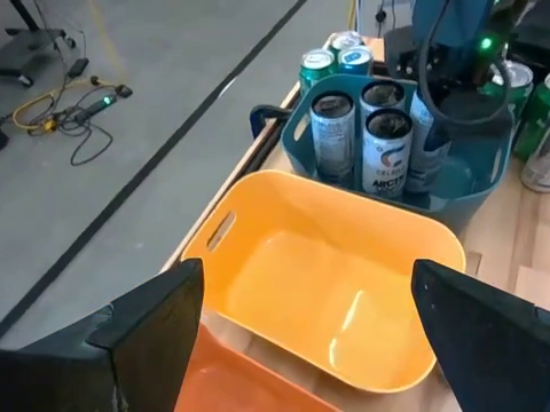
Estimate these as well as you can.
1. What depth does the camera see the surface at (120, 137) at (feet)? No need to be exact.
The z-distance from the camera to the surface at (120, 137) is 7 feet.
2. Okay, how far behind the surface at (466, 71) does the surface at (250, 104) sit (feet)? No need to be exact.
Relative to the surface at (466, 71), the surface at (250, 104) is further back by 6 feet.
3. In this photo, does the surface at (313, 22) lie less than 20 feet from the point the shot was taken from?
yes
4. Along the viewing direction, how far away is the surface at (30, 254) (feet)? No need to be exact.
From the viewpoint of this photo, the surface at (30, 254) is 6 feet away.
